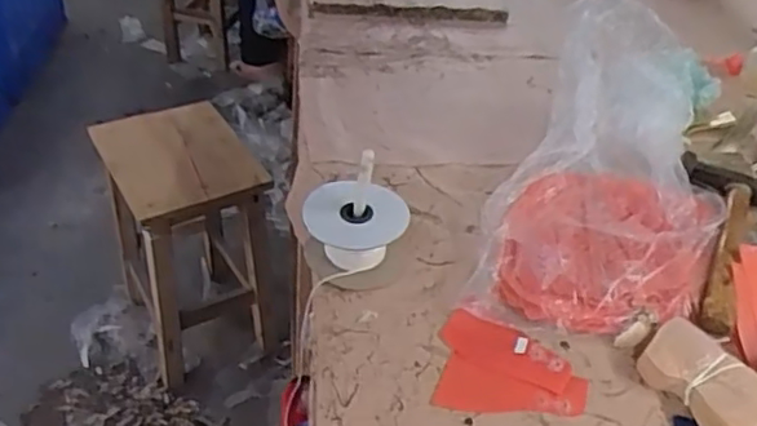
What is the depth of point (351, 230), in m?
0.638
